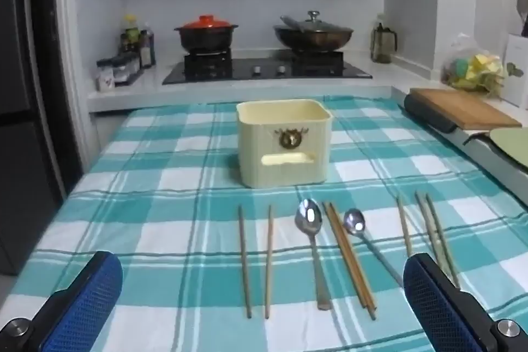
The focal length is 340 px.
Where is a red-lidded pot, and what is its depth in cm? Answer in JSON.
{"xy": [207, 35], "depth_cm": 117.6}
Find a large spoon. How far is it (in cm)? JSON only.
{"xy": [307, 218], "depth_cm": 49.0}
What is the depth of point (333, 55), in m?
1.260
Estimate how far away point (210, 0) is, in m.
1.418
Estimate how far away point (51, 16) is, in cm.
80.1
